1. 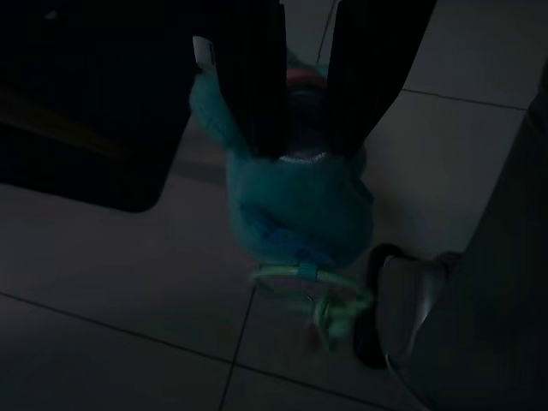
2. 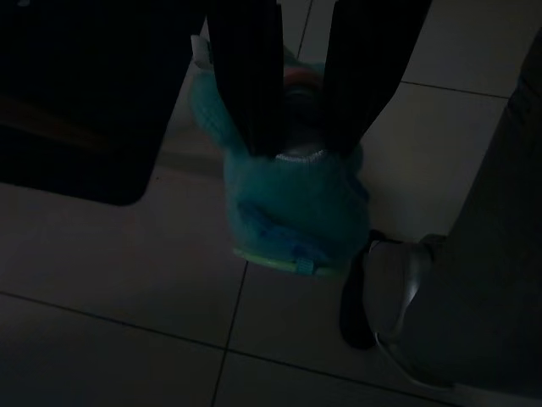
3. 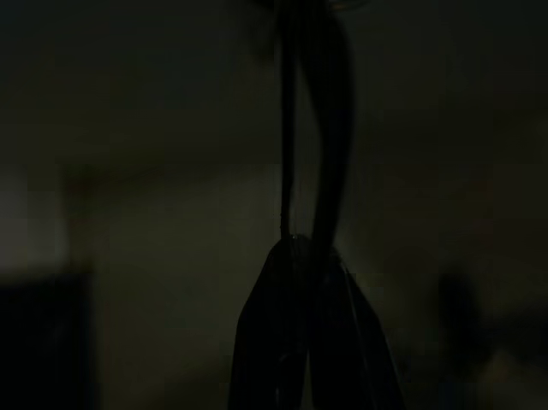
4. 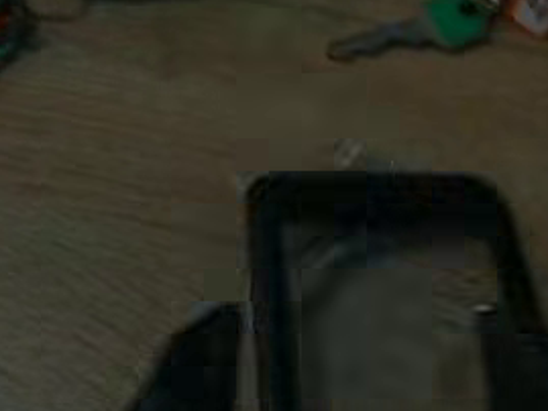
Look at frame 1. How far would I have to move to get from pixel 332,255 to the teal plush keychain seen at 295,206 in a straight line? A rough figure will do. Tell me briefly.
My estimate is 21 mm.

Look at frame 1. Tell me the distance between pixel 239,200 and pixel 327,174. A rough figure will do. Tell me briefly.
27 mm

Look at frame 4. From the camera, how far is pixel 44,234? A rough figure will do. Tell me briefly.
It's about 233 mm away.

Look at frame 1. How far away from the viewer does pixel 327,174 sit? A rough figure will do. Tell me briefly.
About 92 mm from the camera.

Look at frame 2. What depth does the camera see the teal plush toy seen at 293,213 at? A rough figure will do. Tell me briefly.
The teal plush toy seen at 293,213 sits about 98 mm away.

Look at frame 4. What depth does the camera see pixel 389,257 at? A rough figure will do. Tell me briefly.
About 217 mm from the camera.

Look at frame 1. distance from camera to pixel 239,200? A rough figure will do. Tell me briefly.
That's 102 mm.

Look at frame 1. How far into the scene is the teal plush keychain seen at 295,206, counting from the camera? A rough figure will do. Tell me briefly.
The camera is 97 mm from the teal plush keychain seen at 295,206.

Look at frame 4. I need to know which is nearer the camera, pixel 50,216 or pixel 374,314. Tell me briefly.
pixel 374,314

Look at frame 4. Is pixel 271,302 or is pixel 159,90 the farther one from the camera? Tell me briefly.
Pixel 159,90 is the farther one.

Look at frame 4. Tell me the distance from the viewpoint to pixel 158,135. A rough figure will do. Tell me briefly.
Estimated at 254 mm.

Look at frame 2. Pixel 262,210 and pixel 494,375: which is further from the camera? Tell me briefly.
Farther: pixel 494,375

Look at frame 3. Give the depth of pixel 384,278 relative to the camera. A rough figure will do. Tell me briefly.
Maybe 1213 mm.

